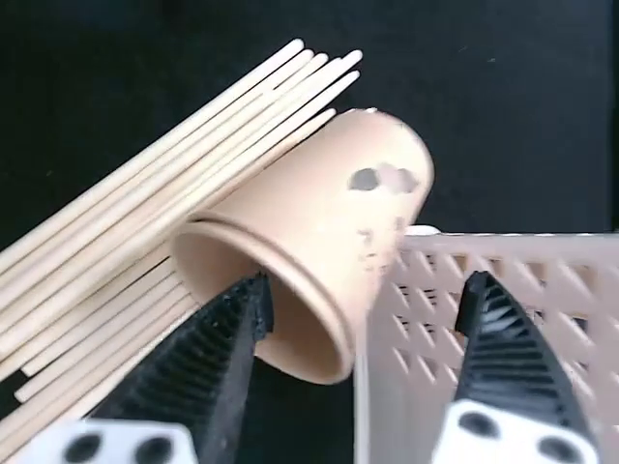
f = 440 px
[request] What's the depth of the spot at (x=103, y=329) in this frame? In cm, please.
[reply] 16.4 cm
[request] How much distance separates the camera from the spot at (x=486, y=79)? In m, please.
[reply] 0.309 m
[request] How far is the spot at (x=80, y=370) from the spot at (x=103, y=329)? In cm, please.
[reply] 1.6 cm
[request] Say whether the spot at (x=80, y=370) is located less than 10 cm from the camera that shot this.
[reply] No
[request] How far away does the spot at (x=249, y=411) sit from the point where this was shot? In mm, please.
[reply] 202 mm
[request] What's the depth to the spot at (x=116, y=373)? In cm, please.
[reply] 16.7 cm
